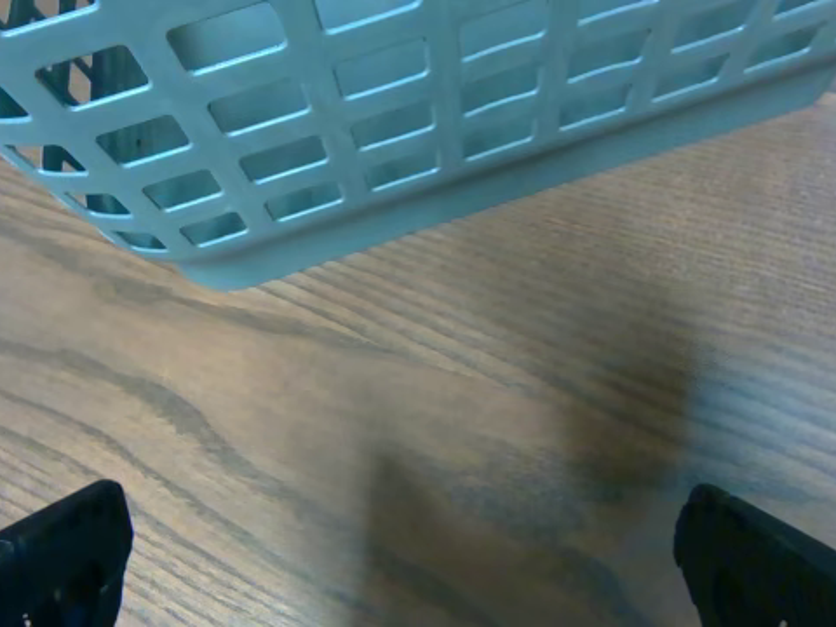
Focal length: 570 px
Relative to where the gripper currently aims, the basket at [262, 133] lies 0.039m to the left and 0.048m up.
